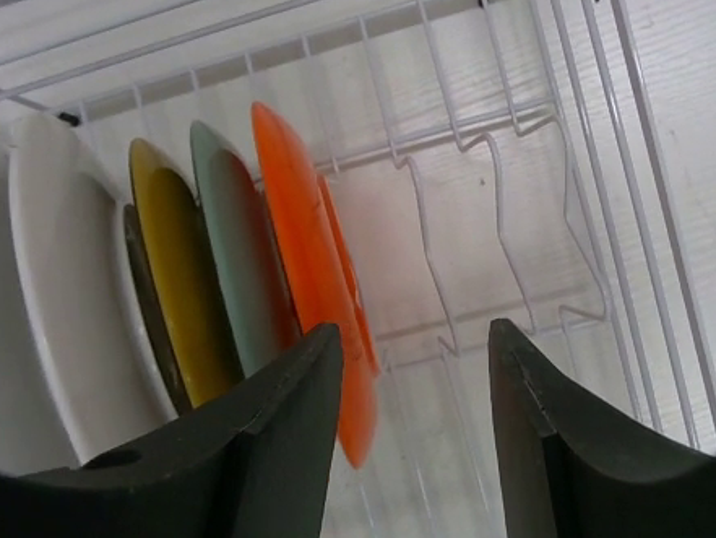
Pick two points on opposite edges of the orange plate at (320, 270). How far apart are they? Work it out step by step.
Real size: about 12.4 cm
Edges: (276, 114), (368, 448)
Apparent size = sqrt((368 - 276)^2 + (448 - 114)^2) = 346 px
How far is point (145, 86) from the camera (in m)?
0.338
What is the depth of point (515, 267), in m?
0.330
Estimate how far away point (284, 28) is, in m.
0.330
